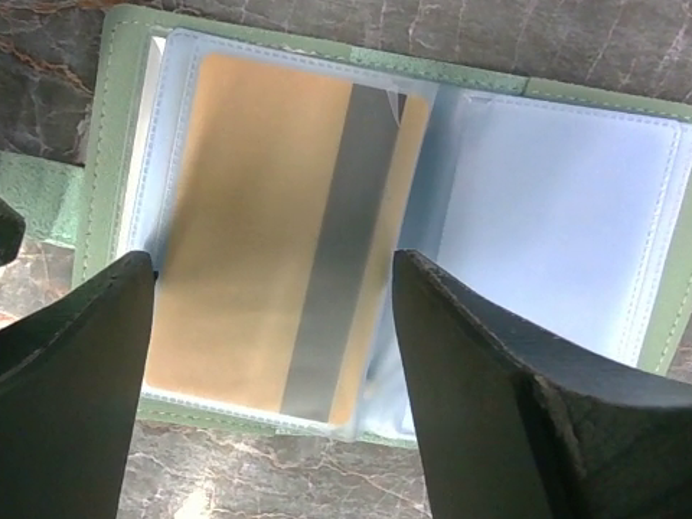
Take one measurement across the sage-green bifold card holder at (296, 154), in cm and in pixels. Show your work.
True span ≈ 9.9 cm
Opposite edges: (336, 435), (403, 56)
Span in pixels = √((403 − 336)² + (435 − 56)²) = 385 px
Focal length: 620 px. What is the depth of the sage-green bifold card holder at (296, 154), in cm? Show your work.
Depth = focal length × true span / span in pixels = 620 × 9.9 / 385 = 15.9 cm
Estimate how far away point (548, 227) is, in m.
0.16
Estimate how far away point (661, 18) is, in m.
0.15
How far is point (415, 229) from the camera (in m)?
0.15
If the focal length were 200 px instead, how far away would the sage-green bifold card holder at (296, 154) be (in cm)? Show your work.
Depth = focal length × true span / span in pixels = 200 × 9.9 / 385 = 5.1 cm
